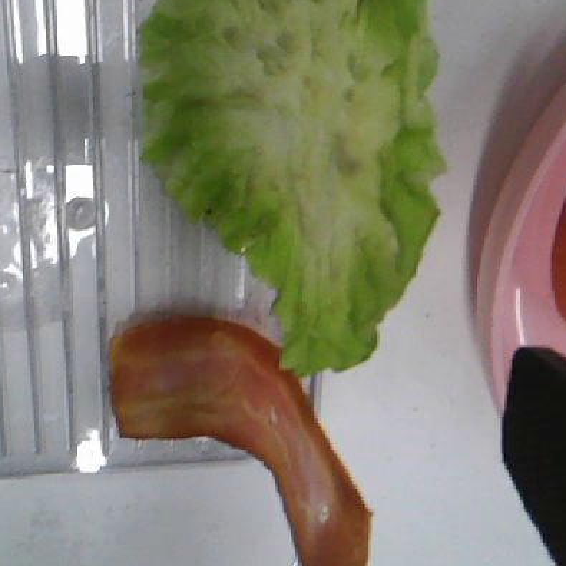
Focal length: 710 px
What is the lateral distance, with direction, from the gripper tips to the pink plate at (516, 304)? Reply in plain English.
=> 0.091 meters right or so.
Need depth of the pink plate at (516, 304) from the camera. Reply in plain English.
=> I'd estimate 0.229 meters.
